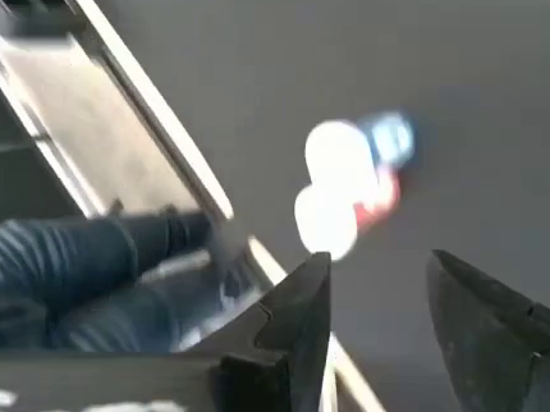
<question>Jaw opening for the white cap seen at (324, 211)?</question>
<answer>3.0 centimetres.</answer>
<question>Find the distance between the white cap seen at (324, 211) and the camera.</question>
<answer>17.5 centimetres.</answer>
